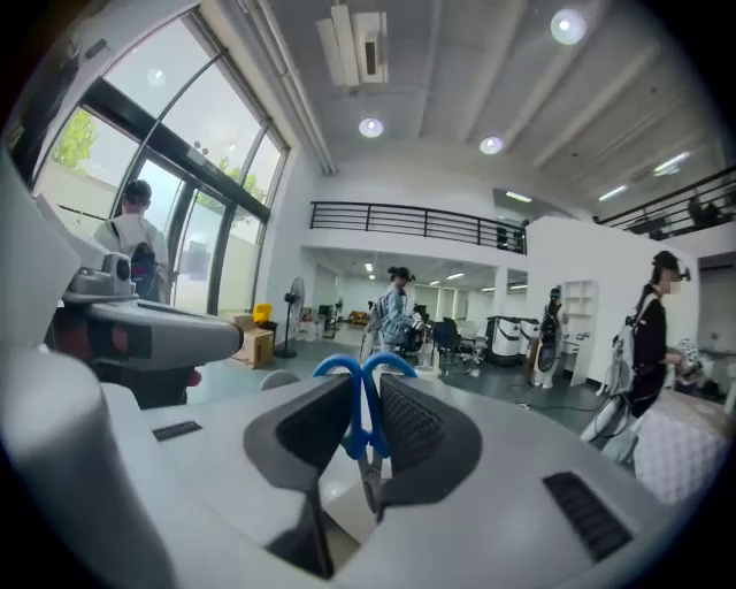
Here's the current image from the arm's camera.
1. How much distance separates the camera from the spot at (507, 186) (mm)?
3923 mm
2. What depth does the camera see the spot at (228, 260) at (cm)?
246.9 cm
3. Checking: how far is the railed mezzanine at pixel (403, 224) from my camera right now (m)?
4.327 m
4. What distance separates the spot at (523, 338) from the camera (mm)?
3026 mm
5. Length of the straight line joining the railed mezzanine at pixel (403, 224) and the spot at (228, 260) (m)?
3.973 m
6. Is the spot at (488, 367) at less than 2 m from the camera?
nope
